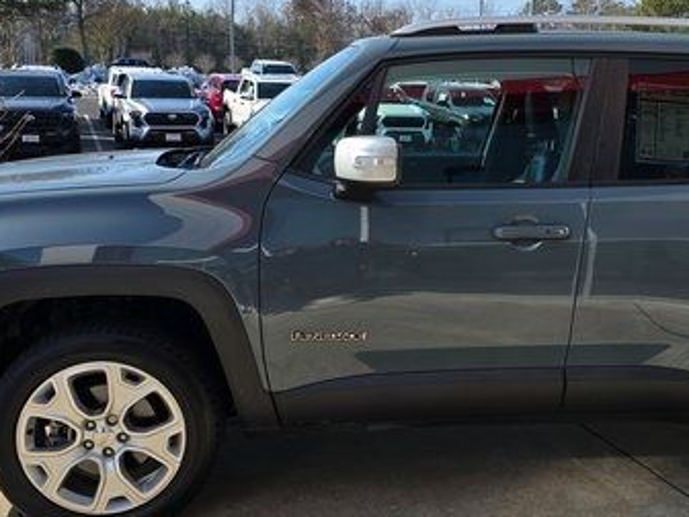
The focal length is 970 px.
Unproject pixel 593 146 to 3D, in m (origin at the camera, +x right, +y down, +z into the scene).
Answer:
(0.88, -0.40, 3.37)

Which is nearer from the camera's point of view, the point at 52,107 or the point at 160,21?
the point at 52,107

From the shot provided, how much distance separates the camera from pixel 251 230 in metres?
3.25

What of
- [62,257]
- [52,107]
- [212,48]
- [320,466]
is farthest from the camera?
[212,48]

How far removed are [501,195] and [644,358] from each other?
79 cm

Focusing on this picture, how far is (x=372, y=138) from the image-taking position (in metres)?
3.04

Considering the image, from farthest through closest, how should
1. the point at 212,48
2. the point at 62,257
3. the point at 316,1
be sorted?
the point at 212,48 > the point at 316,1 > the point at 62,257

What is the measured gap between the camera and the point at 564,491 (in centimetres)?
370

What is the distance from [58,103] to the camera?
684 inches

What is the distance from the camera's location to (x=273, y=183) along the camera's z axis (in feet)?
10.8

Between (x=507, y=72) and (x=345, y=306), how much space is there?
1.04 meters

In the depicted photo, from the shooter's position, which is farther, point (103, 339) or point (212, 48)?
point (212, 48)

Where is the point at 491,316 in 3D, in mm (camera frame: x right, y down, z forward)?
(504, 201, 3303)

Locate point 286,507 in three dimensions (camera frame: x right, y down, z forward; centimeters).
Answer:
(-21, 92, 363)

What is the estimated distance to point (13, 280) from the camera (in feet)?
10.6

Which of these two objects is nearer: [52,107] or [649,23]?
[649,23]

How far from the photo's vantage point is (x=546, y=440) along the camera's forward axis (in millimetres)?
4219

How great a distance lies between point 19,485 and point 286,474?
1.01 meters

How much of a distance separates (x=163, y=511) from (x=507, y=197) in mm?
1598

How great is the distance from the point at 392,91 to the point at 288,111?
39 centimetres

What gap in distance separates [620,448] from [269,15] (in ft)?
250

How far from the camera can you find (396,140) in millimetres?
3257

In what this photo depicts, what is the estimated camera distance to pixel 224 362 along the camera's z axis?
3323 mm
